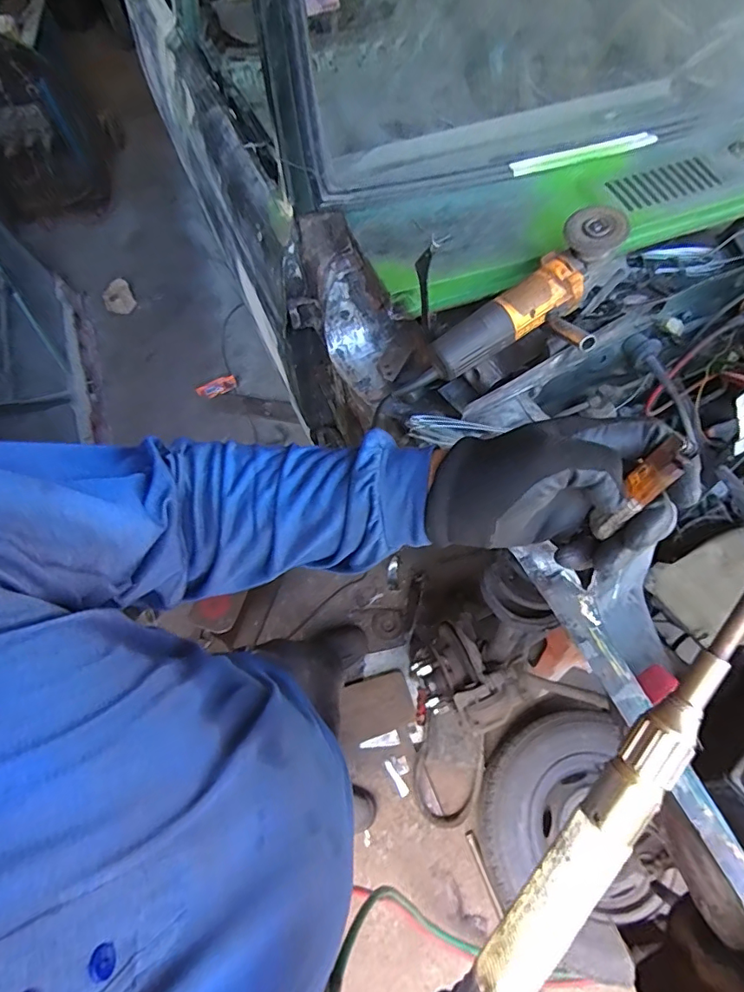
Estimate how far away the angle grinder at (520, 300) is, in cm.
62.9
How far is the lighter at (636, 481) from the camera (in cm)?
30.5
